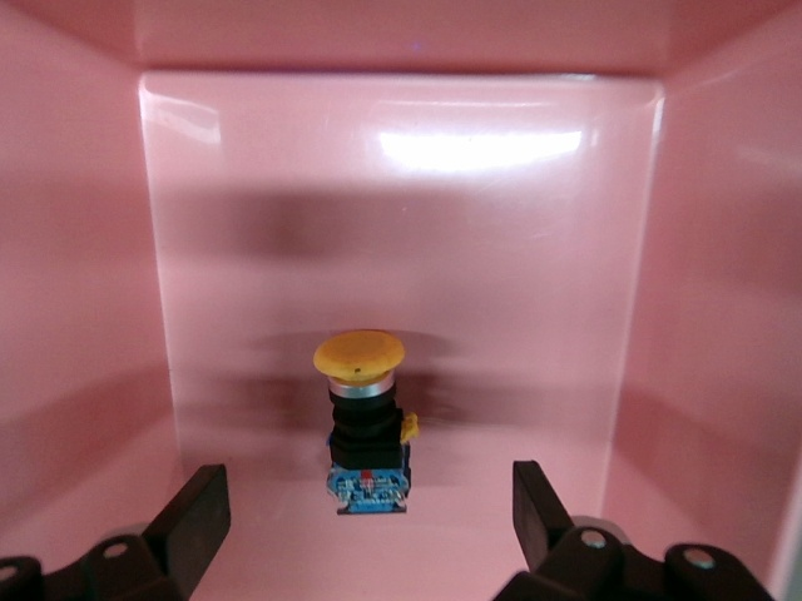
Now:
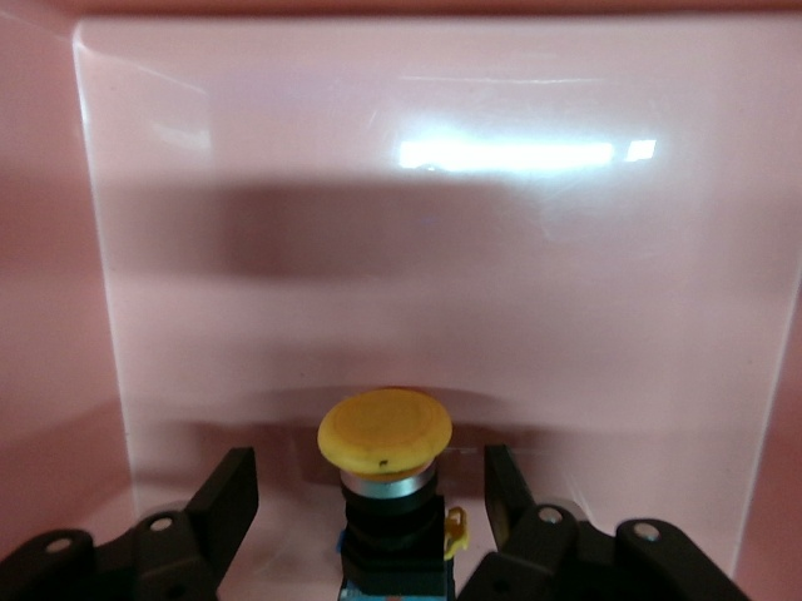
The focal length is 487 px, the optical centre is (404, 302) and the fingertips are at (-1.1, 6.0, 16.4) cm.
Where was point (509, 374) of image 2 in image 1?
[447, 321]
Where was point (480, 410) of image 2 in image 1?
[427, 345]
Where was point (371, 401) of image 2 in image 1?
[350, 337]
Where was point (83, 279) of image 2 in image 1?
[140, 259]
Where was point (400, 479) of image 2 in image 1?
[369, 384]
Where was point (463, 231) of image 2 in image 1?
[413, 219]
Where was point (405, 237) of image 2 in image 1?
[373, 224]
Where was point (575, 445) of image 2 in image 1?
[493, 372]
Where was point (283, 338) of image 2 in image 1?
[288, 298]
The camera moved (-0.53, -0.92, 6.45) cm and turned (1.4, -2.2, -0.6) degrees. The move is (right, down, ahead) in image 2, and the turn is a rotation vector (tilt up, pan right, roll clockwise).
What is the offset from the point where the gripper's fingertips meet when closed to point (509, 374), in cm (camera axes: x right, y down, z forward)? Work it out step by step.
In image 1: (447, 321)
Lens distortion: small
With the camera's turn undone = (447, 321) rotated by (-1.4, 2.2, 0.6) degrees = (466, 334)
Parallax in x = 466 - 509 = -43 px
Pixels from centre = 466 - 404 = 62 px
Depth = (focal length * move right - pixels from centre * move ahead) / parallax = (487 * (-0.53) - 62 * 6.45) / (-43) = (-258.11 - 399.9) / (-43) = -658.01 / (-43) = 15.3 cm
Right of the camera = (x - centre x) * depth / focal length = (509 - 404) * 15.3 / 487 = 3.3 cm
Down from the camera = (y - centre y) * depth / focal length = (374 - 302) * 15.3 / 487 = 2.3 cm
From the fingertips = (right, down, depth) - fingertips = (3.3, 2.3, 15.3) - (-1.1, 6.0, 16.4) = (4.4, -3.7, -1.1) cm
Would closing now pinch that exact spot? no
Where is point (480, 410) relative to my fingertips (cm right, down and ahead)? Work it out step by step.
In image 1: (427, 345)
Lens distortion: small
With the camera's turn undone = (427, 345) rotated by (-1.4, 2.2, 0.6) degrees = (445, 357)
Parallax in y = 357 - 410 = -53 px
Pixels from centre = 357 - 302 = 55 px
Depth = (focal length * move down - pixels from centre * move ahead) / parallax = (487 * (-0.92) - 55 * 6.45) / (-53) = (-448.04 - 354.75) / (-53) = -802.79 / (-53) = 15.1 cm
Right of the camera = (x - centre x) * depth / focal length = (480 - 404) * 15.1 / 487 = 2.4 cm
Down from the camera = (y - centre y) * depth / focal length = (410 - 302) * 15.1 / 487 = 3.3 cm
From the fingertips = (right, down, depth) - fingertips = (2.4, 3.3, 15.1) - (-1.1, 6.0, 16.4) = (3.5, -2.7, -1.3) cm
Would closing now pinch that exact spot? no
